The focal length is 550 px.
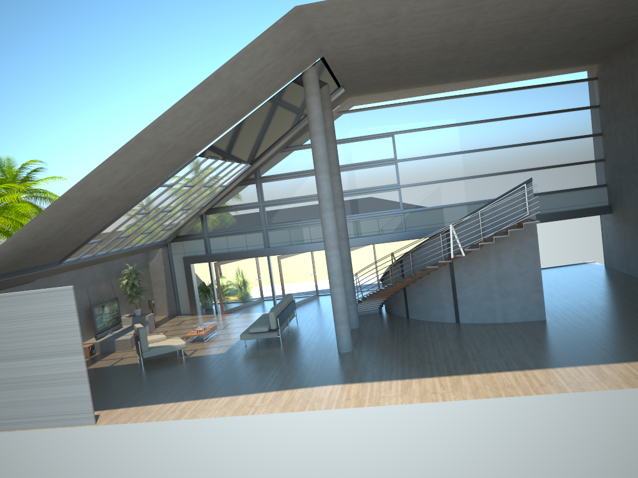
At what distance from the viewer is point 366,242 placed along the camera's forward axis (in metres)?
19.3

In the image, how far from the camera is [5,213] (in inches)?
823

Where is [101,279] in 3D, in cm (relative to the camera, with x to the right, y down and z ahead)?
(-725, 136, 1840)

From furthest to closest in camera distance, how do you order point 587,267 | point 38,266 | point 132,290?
point 587,267 → point 132,290 → point 38,266

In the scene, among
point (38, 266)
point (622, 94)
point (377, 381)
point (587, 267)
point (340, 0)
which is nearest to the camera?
point (340, 0)

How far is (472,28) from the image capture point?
40.3ft

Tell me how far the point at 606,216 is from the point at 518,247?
781 cm

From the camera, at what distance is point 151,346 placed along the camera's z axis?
14.9m

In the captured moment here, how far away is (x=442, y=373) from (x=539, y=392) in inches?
81.1

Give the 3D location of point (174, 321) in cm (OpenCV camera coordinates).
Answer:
(-536, 306, 2045)

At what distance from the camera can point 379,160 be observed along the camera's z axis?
19255mm

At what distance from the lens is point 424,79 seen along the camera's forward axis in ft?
57.8

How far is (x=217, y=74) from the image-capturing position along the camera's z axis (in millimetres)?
9963

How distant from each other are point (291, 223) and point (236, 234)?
219 centimetres

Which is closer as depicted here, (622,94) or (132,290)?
(622,94)

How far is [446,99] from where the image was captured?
18995mm

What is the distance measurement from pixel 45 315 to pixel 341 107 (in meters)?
12.5

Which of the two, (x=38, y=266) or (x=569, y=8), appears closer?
(x=569, y=8)

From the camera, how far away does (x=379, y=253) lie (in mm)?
34256

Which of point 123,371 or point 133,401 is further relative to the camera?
point 123,371

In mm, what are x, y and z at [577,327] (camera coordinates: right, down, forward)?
(6105, 2099, 13062)

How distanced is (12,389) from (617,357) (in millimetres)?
11910

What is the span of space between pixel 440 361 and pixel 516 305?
3.47 metres
